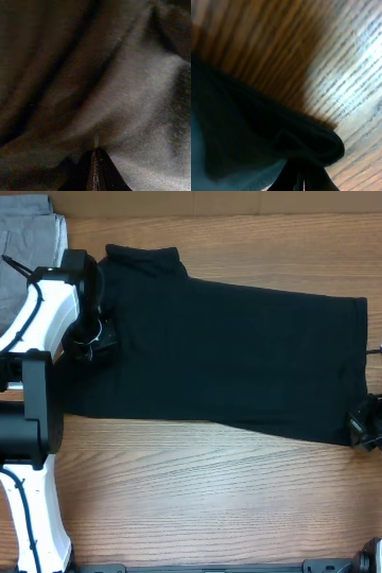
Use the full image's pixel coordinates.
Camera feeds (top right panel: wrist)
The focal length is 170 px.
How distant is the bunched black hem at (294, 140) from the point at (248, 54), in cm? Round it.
5 cm.
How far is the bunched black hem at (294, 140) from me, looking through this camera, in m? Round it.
0.09 m.
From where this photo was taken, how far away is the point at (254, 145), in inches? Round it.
3 in.
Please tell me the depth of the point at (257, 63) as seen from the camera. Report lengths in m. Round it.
0.07 m.
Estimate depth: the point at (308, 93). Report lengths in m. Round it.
0.07 m.
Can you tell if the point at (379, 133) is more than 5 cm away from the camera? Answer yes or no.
Yes.
